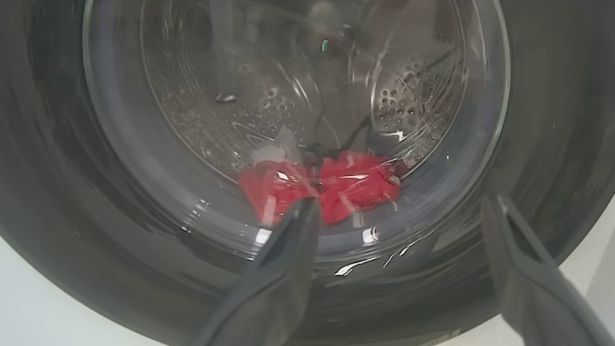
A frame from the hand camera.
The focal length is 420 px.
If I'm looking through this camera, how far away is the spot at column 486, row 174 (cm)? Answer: About 31.7 cm.
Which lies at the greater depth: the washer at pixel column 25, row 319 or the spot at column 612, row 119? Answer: The washer at pixel column 25, row 319.
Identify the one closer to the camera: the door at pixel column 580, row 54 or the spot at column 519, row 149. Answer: The door at pixel column 580, row 54.
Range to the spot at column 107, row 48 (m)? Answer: About 0.304 m.
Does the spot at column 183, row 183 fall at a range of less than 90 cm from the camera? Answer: Yes.
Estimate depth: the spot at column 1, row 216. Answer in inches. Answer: About 12.4 in.
